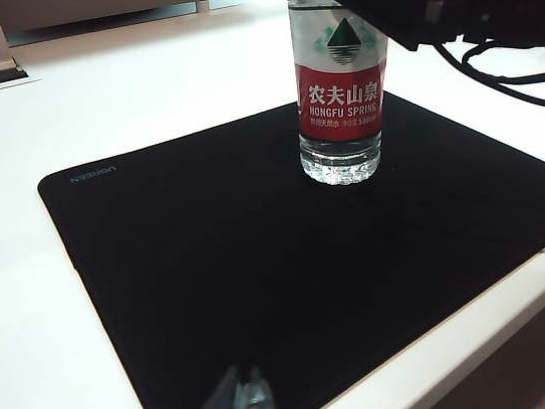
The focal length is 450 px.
- Which sits further from the lens, the bottle at (x=340, y=90) or the surface at (x=92, y=184)?
- The surface at (x=92, y=184).
- Which sits further from the lens, the surface at (x=189, y=126) or the surface at (x=417, y=55)?
- The surface at (x=417, y=55).
- Which sits further from the lens, the surface at (x=403, y=132) or the surface at (x=379, y=211)?
- The surface at (x=403, y=132).
